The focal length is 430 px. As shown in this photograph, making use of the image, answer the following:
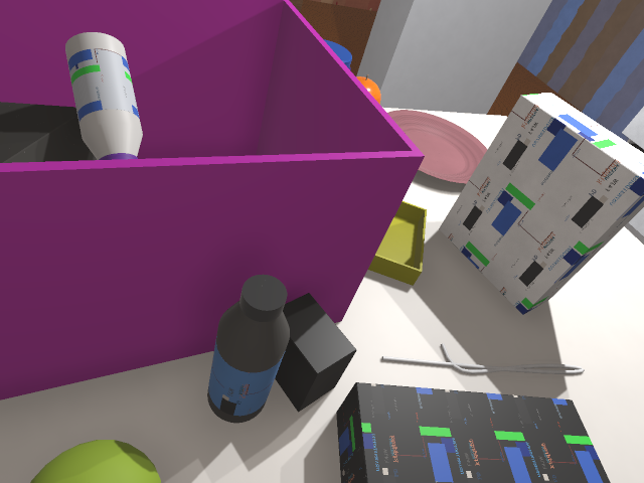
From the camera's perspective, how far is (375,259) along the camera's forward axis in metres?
0.527

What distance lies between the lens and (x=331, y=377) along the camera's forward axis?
1.248 feet

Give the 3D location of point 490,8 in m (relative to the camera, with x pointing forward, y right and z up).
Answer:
(1.934, 0.750, 1.036)

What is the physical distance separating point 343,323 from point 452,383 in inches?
5.08

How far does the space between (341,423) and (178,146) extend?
40.2 cm

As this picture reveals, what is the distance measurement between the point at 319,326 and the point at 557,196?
1.021 ft

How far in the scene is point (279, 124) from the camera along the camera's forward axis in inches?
21.50

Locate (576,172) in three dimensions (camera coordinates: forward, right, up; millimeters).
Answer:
(462, 270, 73)

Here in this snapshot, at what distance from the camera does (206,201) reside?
27.3 cm

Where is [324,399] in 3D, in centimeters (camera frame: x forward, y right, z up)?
(40.7, 0.2, -14.8)

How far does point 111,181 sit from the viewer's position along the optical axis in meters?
0.236

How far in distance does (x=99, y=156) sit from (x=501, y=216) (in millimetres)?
452

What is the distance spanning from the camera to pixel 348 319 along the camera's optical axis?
18.88 inches

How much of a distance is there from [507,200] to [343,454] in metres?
0.354

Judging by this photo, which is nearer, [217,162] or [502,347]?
[217,162]

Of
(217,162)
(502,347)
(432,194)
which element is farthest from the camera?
(432,194)

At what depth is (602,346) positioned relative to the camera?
553 millimetres

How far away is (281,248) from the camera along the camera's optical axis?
1.108 feet

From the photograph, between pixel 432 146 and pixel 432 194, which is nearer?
pixel 432 194

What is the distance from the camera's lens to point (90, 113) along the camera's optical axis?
0.332 meters

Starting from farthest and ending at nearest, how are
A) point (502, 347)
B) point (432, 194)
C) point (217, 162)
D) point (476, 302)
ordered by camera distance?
point (432, 194) → point (476, 302) → point (502, 347) → point (217, 162)

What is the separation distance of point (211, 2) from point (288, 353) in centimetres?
37.4

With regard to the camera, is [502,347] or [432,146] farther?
[432,146]
